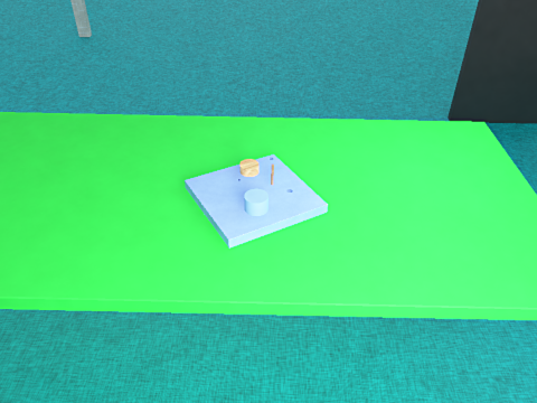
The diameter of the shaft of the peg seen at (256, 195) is 4.5 centimetres.
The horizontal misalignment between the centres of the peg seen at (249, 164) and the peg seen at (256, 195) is 12.8 centimetres.
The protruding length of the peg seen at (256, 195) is 3.1 centimetres.
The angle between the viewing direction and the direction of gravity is 53°.
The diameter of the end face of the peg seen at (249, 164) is 4.0 centimetres.
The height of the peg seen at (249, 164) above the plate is 1.9 centimetres.
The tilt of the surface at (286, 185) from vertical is 88°.
